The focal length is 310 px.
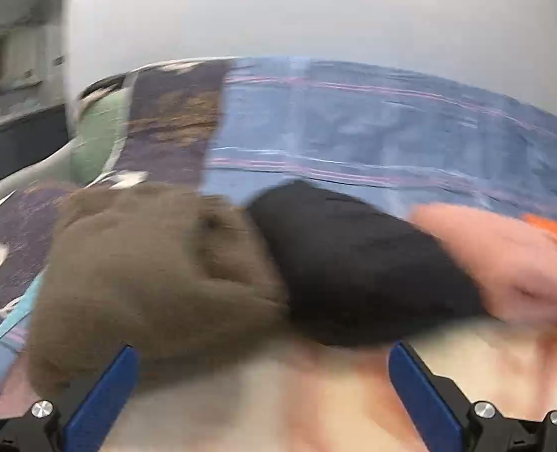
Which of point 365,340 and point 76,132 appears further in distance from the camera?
point 76,132

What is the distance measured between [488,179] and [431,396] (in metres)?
1.04

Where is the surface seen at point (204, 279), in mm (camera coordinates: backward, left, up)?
(-202, 50, -35)

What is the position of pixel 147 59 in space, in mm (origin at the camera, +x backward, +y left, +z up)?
(-1110, 549, 741)

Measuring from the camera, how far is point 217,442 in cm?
17.1

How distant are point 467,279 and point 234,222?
24.0 cm

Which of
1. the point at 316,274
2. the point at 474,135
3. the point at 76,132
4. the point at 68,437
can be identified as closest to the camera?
the point at 68,437

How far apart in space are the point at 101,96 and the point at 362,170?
1.05 metres

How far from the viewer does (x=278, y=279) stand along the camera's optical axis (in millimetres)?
259

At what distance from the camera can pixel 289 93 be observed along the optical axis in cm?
97.1

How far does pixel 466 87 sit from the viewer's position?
907mm

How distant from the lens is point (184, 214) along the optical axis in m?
0.25

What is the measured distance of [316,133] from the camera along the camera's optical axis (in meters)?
0.94

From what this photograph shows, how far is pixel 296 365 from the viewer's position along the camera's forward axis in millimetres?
232

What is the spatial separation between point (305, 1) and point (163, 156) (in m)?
0.81

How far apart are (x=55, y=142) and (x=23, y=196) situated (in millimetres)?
2457

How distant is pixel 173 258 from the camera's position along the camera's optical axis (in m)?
0.20

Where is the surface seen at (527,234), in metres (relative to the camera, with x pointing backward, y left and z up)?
(-0.297, -0.316, 0.000)

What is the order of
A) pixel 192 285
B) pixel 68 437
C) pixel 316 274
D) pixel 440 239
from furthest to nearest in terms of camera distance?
pixel 440 239 > pixel 316 274 > pixel 192 285 > pixel 68 437

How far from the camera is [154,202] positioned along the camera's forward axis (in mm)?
264

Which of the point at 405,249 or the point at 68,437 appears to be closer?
the point at 68,437

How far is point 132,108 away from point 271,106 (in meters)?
0.55

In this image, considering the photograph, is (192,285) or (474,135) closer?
(192,285)
